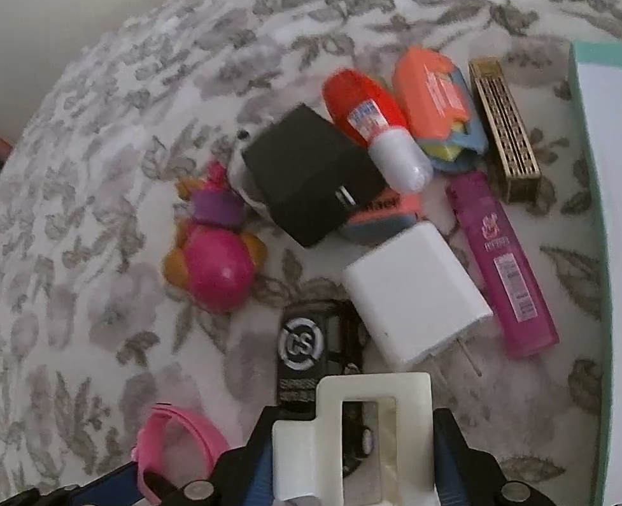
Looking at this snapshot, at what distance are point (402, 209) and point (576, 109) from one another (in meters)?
0.108

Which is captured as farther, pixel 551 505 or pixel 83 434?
pixel 83 434

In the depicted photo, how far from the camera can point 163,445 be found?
0.581ft

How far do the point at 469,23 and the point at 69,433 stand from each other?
1.268ft

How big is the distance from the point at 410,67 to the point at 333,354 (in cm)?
14.0

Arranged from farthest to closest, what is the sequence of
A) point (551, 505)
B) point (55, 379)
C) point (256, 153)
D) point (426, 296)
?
point (55, 379) → point (256, 153) → point (426, 296) → point (551, 505)

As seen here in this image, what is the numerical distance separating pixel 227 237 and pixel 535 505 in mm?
153

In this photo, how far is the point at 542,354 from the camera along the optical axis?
12.7 centimetres

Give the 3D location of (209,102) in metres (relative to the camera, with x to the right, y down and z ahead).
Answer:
(-0.080, -0.119, 0.284)

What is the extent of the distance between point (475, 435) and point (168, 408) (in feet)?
0.443

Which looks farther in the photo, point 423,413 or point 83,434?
point 83,434

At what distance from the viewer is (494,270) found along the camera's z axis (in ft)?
0.456

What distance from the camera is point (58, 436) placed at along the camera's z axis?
0.218 m

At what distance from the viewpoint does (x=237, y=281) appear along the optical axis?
170mm

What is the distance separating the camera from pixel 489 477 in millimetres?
72

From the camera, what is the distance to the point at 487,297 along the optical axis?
14.5 centimetres

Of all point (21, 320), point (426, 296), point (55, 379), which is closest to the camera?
point (426, 296)

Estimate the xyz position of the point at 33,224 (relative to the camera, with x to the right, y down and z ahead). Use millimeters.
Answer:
(-314, -46, 361)

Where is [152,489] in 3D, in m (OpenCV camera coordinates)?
(-0.077, 0.104, 0.146)

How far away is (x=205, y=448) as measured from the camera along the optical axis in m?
0.149

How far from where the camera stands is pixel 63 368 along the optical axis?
0.786 ft

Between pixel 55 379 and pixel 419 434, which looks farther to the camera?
pixel 55 379

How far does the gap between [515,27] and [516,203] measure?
14.2 cm
